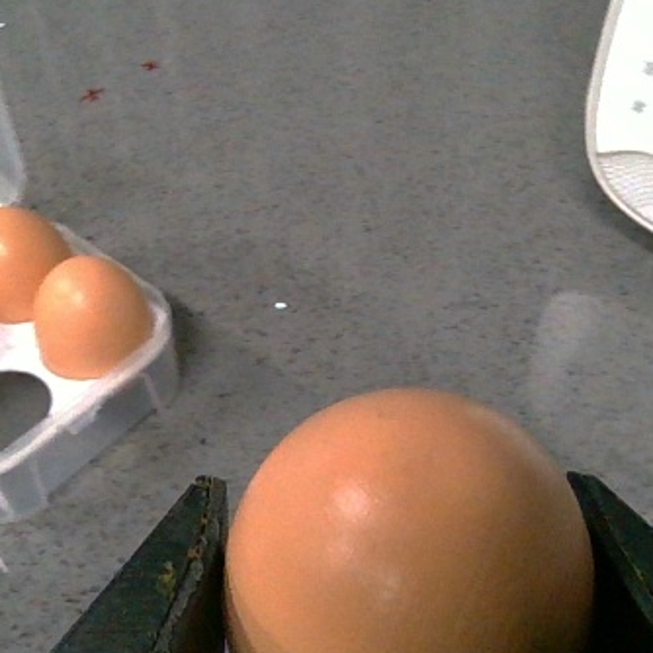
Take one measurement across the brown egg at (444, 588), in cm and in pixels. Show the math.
Physical size ≈ 3.9 cm
Edge pixels: (227, 588), (591, 588)
Apparent size = 591 - 227 = 364 px
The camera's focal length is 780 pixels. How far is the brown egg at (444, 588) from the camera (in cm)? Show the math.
Depth = focal length * physical size / apparent size = 780 * 3.9 / 364 = 8.4 cm
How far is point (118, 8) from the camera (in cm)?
56.5
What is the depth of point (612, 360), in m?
0.309
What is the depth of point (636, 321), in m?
0.323
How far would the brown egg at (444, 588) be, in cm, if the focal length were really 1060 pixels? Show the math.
Depth = focal length * physical size / apparent size = 1060 * 3.9 / 364 = 11.4 cm
